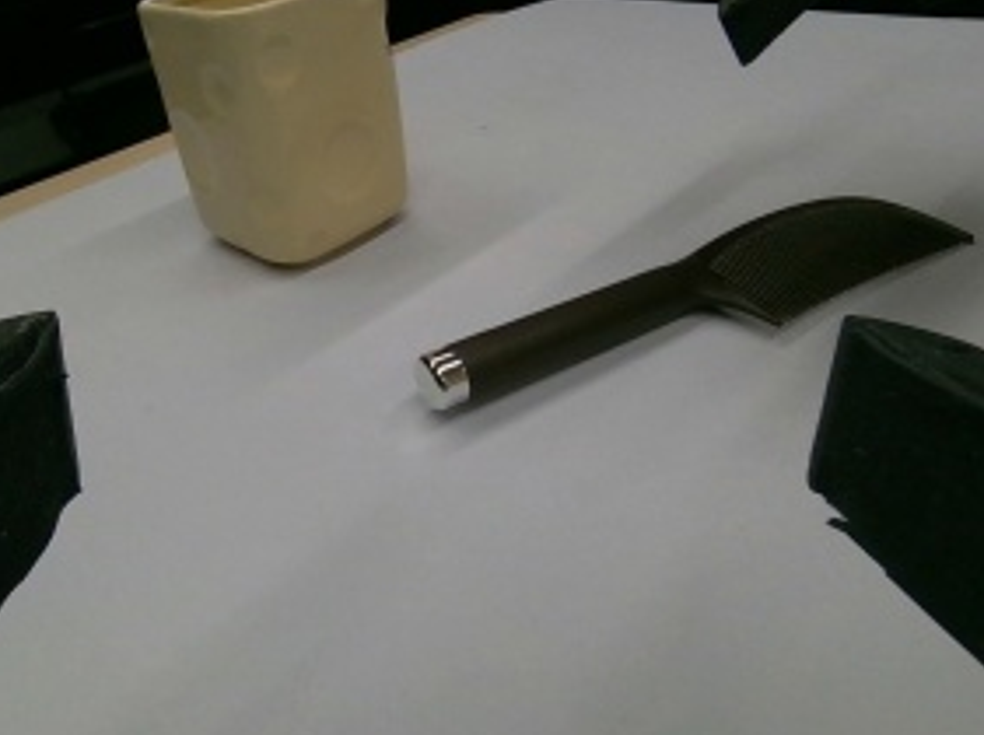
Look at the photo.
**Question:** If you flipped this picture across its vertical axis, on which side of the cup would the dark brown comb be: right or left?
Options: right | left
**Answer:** left

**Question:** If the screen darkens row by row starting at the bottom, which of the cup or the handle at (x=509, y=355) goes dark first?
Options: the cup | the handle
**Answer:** the handle

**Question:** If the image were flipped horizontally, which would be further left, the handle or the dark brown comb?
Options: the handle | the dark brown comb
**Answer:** the dark brown comb

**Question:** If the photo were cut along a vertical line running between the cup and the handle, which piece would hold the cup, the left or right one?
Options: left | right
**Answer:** left

